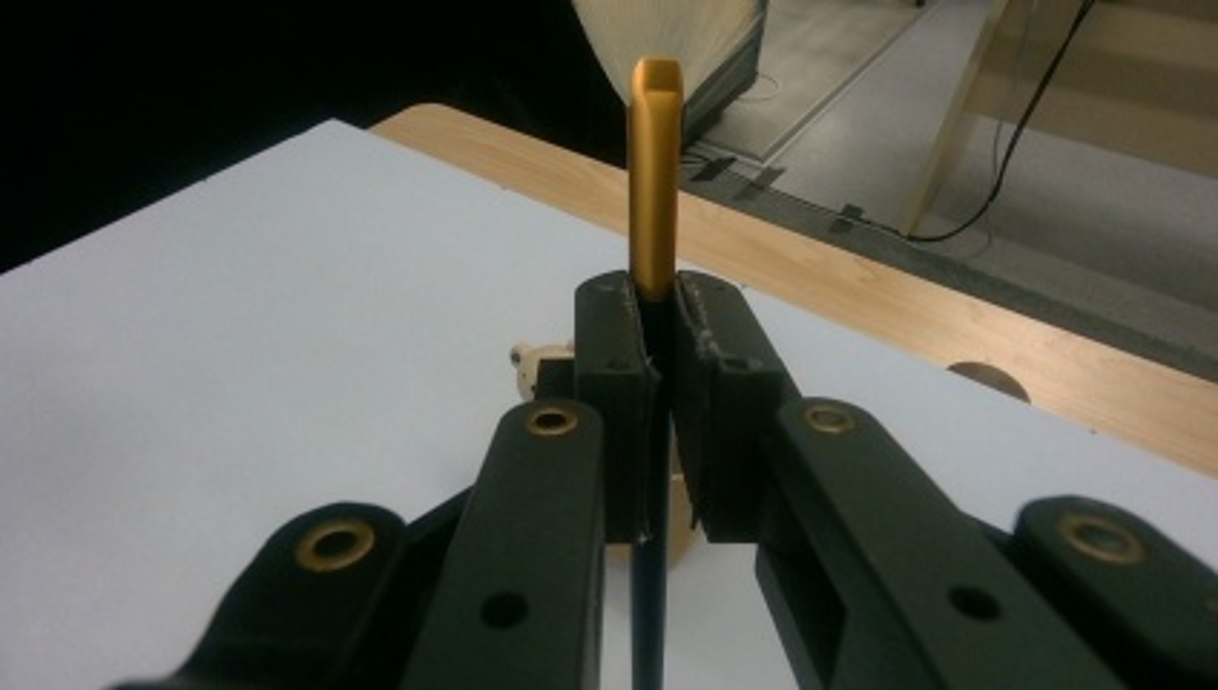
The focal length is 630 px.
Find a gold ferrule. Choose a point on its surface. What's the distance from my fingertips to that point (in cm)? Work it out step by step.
Where the fingertips would meet: at (657, 380), depth ≈ 11.2 cm
Gold ferrule: at (656, 93), depth ≈ 8.7 cm
Ahead = object depth − fingertip depth = 8.7 − 11.2 = -2.5 cm
Right of the fingertips ≈ -0.2 cm
Down from the fingertips ≈ -4.2 cm
Total distance = √(ahead² + right² + down²) = √((-2.5)² + (-0.2)² + (-4.2)²) = 4.9 cm
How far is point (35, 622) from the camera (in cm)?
25.7
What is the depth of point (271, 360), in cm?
35.6
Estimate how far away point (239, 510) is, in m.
0.291
